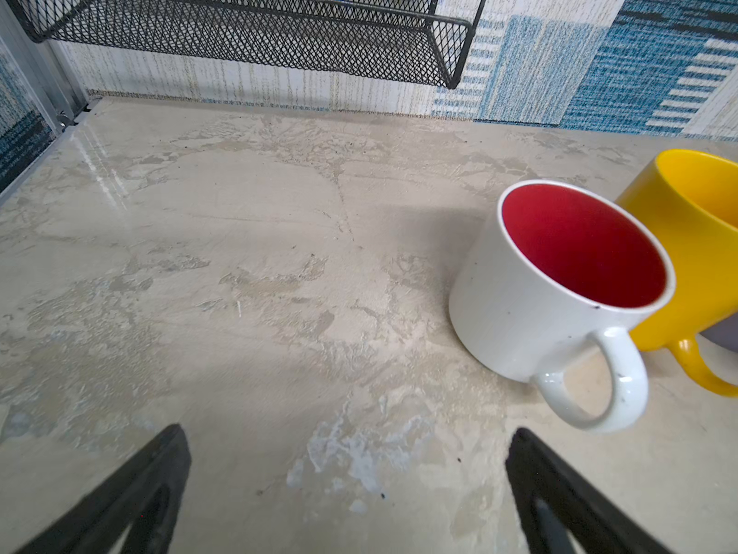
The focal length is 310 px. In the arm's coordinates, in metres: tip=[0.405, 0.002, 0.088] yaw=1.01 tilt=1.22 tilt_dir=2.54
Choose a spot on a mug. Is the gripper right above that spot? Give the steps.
Mug: pixel (555, 287)
Going straight down, the gripper lands at: (341, 493)
Error right in the picture: about 0.085 m
Error up in the picture: about 0.056 m
Picture right, in the arm's axes = (cos(yaw), sin(yaw)) = (cos(1.01), sin(1.01)) = (0.532, 0.847)
Picture up, in the arm's axes = (-sin(yaw), cos(yaw)) = (-0.847, 0.532)
Move = error right * picture right + error up * picture up = 0.085 * (0.532, 0.847) + 0.056 * (-0.847, 0.532) = (-0.002, 0.102) m
New position = tip + move = (0.405, 0.002) + (-0.002, 0.102) = (0.403, 0.104) m
Length of the move = sqrt((-0.002)^2 + 0.102^2) = 0.102 m
Lined up (within 0.02 m)? 0.102 >= 0.02, so no
